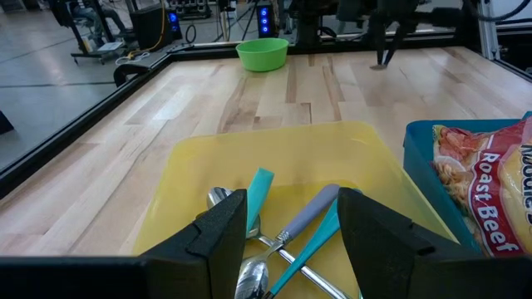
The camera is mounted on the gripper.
How much more must the gripper move forward for its fingers to be level with the yellow tray seen at (184, 187), in inches? Round it. 5 inches forward.
How far should you strafe to line up with the yellow tray seen at (184, 187), in inches? Round it. Roughly 3 inches left.
